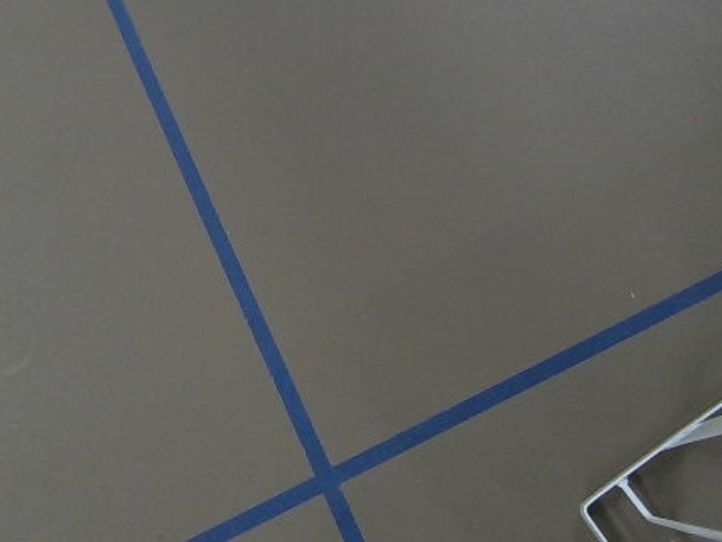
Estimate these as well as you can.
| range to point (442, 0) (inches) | 20.1 |
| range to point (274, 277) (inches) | 18.6 |
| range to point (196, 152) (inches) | 19.8 |
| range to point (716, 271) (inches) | 17.4 |
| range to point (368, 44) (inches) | 20.0 |
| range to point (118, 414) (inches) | 18.2 |
